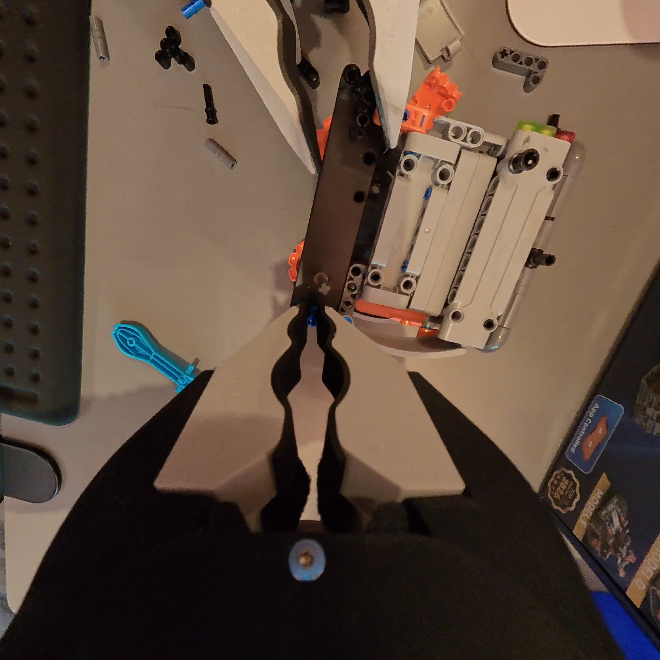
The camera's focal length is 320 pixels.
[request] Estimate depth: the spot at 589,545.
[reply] It's about 210 mm away.
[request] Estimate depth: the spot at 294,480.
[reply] It's about 274 mm away.
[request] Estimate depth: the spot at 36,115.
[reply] It's about 219 mm away.
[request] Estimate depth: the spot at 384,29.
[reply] It's about 111 mm away.
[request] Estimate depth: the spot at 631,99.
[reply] It's about 217 mm away.
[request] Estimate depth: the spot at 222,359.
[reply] It's about 265 mm away.
